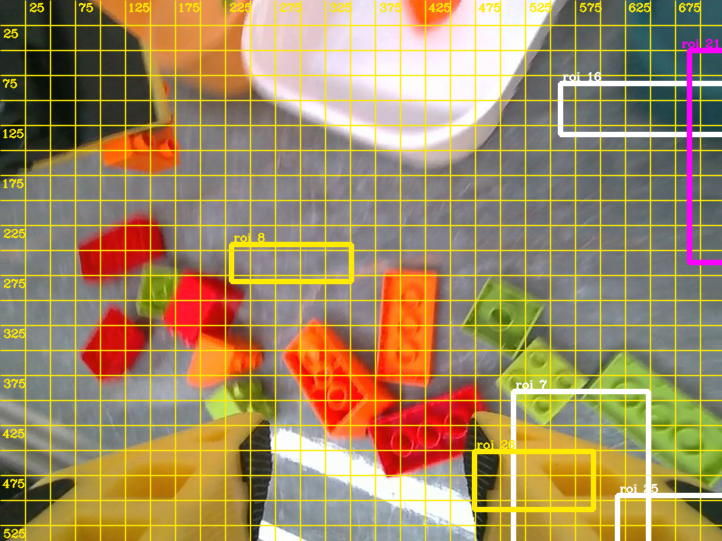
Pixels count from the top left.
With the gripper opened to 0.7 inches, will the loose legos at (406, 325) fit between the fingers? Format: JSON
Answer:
{"value": false}
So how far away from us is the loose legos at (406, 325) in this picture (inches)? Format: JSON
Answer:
{"value_in": 10.3}
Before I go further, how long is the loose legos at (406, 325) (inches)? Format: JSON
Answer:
{"value_in": 2.6}
